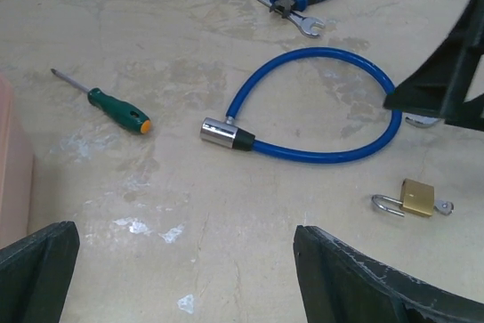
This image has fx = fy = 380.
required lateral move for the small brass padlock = right
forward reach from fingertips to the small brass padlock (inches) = 6.5
